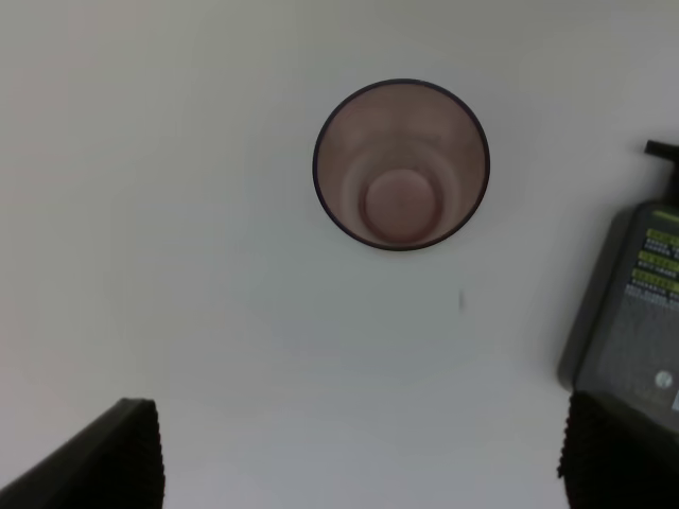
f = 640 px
(1) How far from the camera would you say the cup near <402, 163> is?
Solution: Close to 352 mm.
(2) Nearer to camera: the spot at <111, 277>, or the bottle near <637, 308>?
Solution: The bottle near <637, 308> sits closer.
(3) Length of the straight line joining the cup near <402, 163> and the bottle near <637, 308>?
Solution: Roughly 138 mm in a straight line.
(4) How much distance separates the camera from the spot at <93, 449>?
Solution: The depth is 98 mm.
(5) dist the spot at <276, 118> to the spot at <520, 65>?
Solution: It comes to 135 mm.
(6) Could you tell me how far apart the spot at <654, 120> and the spot at <178, 349> really are?
Solution: Roughly 282 mm in a straight line.
